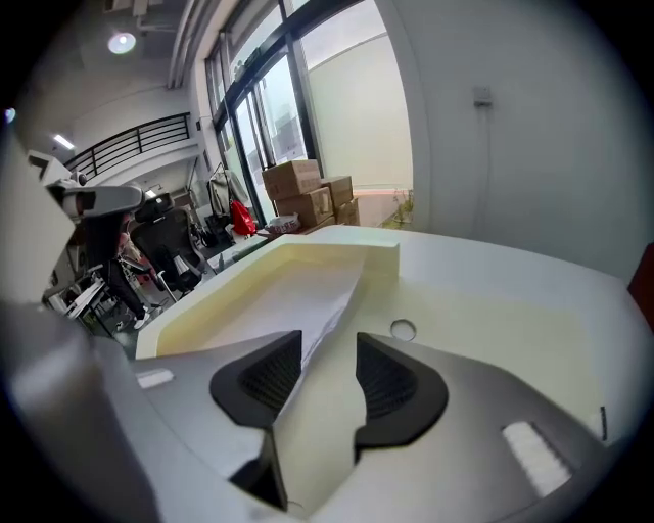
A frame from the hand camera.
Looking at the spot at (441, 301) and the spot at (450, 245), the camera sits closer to the spot at (441, 301).
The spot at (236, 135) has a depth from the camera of 188.6cm.
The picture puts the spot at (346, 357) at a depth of 13.5cm.
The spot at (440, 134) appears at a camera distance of 51.4cm.
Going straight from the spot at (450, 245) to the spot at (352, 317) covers 26.2cm.
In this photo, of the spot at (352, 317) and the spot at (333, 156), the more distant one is the spot at (333, 156).
